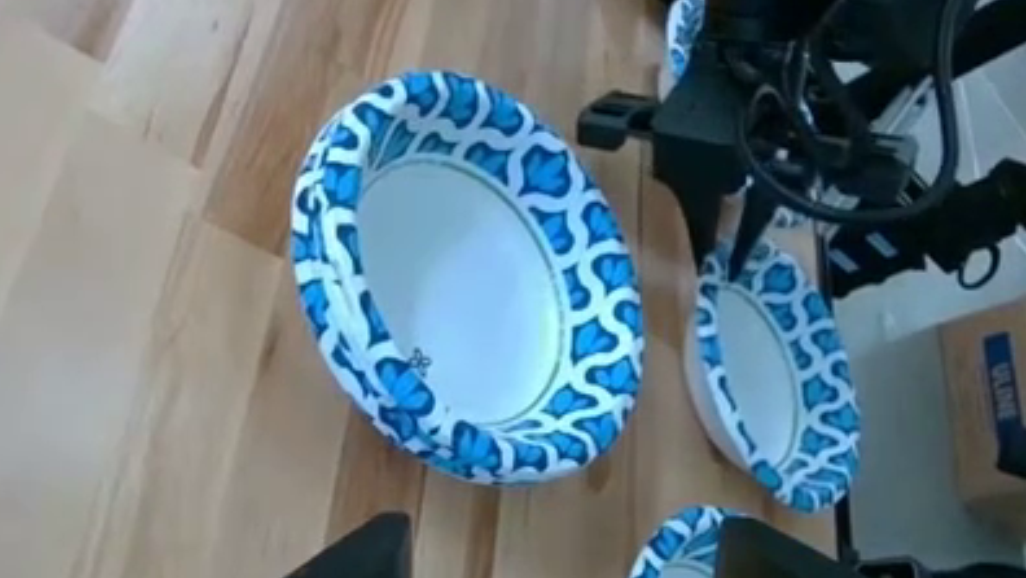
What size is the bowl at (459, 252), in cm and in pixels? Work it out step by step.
Actual size: about 17.5 cm
Edges: (371, 92), (563, 474)
Apparent size = sqrt((563 - 371)^2 + (474 - 92)^2) = 428 px
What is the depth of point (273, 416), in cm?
33.5
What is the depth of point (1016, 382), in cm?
318.4
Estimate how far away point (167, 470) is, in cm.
30.1
